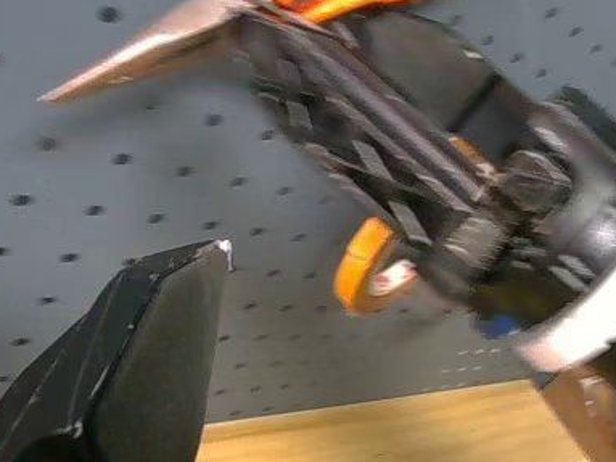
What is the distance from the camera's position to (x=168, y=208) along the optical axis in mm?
255

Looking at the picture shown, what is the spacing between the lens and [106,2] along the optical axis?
0.614 feet

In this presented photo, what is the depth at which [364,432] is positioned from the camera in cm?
43.4

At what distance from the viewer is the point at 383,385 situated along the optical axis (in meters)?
0.453

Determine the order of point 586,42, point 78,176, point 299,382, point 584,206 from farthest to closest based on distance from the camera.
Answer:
1. point 299,382
2. point 586,42
3. point 78,176
4. point 584,206

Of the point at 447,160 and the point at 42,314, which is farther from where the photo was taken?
the point at 42,314

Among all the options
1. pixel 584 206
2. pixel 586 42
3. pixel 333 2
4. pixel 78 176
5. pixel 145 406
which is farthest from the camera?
pixel 586 42

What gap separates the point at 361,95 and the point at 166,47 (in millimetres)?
65

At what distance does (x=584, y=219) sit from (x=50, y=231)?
189 millimetres

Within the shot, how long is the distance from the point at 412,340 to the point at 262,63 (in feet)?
0.957

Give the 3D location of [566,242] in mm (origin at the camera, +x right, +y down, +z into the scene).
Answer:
(54, 2, 127)

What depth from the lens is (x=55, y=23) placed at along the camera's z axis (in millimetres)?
187

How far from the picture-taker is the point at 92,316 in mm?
78

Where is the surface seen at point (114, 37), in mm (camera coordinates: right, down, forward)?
(-57, -58, 195)

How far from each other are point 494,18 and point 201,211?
0.145 metres

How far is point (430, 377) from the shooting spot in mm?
478

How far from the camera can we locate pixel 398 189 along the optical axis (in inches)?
5.53

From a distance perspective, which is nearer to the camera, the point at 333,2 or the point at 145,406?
the point at 145,406

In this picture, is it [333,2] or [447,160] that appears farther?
[333,2]

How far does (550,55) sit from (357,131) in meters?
0.181

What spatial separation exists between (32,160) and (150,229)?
0.056 m

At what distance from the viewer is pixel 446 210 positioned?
0.432ft

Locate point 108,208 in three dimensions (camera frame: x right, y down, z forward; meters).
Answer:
(-0.072, -0.009, 0.244)
